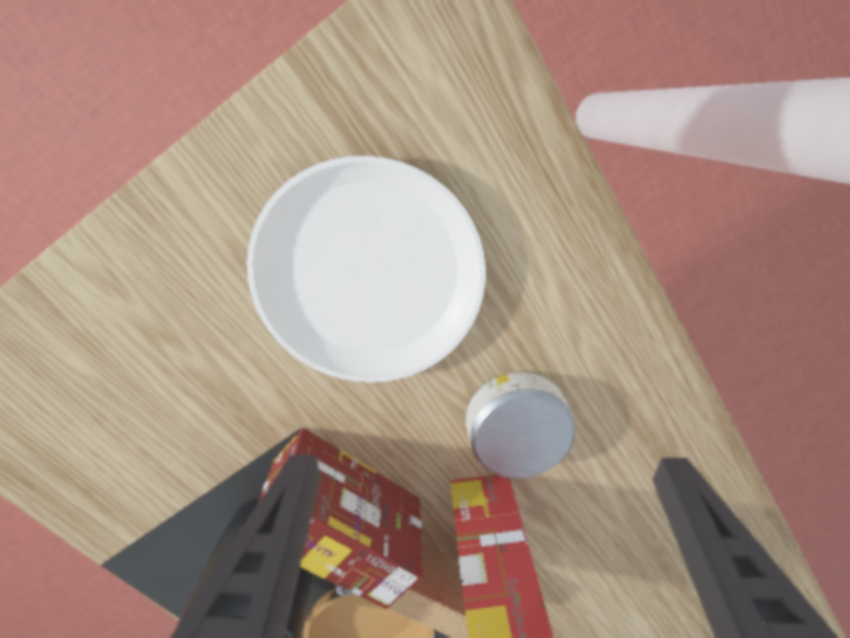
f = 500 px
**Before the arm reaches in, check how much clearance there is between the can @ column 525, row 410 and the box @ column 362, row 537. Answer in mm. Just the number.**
77

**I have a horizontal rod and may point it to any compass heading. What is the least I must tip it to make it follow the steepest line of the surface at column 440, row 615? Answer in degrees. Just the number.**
2

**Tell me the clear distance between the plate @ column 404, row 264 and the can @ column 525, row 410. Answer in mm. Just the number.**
49

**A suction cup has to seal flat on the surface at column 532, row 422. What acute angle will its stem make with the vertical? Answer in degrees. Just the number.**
0

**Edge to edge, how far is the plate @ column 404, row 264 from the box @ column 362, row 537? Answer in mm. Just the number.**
66

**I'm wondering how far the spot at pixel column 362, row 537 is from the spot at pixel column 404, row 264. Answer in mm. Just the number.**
202

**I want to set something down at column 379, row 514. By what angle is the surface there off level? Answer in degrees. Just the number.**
90

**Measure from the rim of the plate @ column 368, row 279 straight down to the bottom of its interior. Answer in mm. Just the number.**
15

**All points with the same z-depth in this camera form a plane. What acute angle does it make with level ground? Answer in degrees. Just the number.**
23

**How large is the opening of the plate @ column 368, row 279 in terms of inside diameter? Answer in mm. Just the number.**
157

